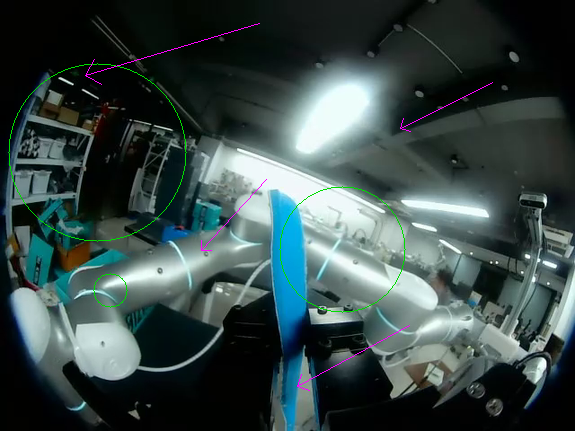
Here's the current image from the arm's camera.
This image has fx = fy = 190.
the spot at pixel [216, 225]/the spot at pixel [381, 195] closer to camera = The spot at pixel [216, 225].
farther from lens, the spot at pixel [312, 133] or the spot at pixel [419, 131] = The spot at pixel [312, 133].
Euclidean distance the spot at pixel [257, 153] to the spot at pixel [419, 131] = 4.7 m.
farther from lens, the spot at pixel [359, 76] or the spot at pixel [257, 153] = The spot at pixel [257, 153].
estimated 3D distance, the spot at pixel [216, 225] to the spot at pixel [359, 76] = 2.7 m.
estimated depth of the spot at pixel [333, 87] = 2.3 m.
